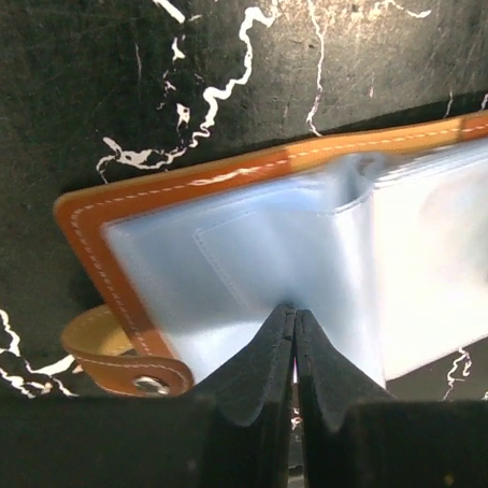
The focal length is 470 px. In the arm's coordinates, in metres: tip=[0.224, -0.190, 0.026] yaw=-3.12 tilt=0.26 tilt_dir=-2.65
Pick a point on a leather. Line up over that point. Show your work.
Leather: at (98, 343)
Going straight down, the gripper lands at: (286, 297)
Gap right in the image ~ -0.059 m
Gap up in the image ~ 0.003 m
Image right, in the arm's axes = (cos(yaw), sin(yaw)) = (cos(-3.12), sin(-3.12)) = (-1.000, -0.022)
Image up, in the arm's axes = (-sin(yaw), cos(yaw)) = (0.022, -1.000)
Move = gap right * image right + gap up * image up = -0.059 * (-1.000, -0.022) + 0.003 * (0.022, -1.000) = (0.059, -0.002) m
Target = tip + move = (0.224, -0.190) + (0.059, -0.002) = (0.283, -0.192) m
Distance to move = sqrt(0.059**2 + (-0.002)**2) = 0.059 m
Already lined up (within 0.02 m)? 0.059 >= 0.02, so no
